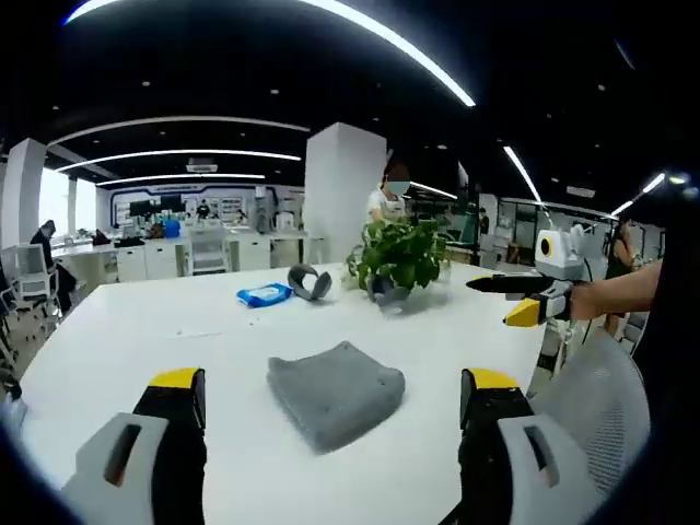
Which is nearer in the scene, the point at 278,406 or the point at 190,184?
the point at 278,406

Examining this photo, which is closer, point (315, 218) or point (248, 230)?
point (248, 230)

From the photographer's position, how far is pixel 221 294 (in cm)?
75.8

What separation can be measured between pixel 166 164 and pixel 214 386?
680.7 cm

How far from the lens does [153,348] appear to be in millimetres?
368

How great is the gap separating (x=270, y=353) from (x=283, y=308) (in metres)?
0.255

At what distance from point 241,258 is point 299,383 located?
262.8cm

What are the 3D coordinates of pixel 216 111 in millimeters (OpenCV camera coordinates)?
(-2063, -2536, 2729)

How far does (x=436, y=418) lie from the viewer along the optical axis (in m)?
0.280

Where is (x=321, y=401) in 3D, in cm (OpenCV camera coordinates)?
(-3.0, 19.3, 28.8)

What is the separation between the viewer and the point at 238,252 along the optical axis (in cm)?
263.9

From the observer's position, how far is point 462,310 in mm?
735

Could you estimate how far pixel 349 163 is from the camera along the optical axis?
3.436 m

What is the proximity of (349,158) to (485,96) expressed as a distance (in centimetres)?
231.7

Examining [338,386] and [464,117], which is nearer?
[338,386]

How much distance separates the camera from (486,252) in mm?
2781

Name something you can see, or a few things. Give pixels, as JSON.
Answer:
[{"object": "white desk", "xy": [131, 350]}]

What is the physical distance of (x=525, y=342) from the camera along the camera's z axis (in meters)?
0.469
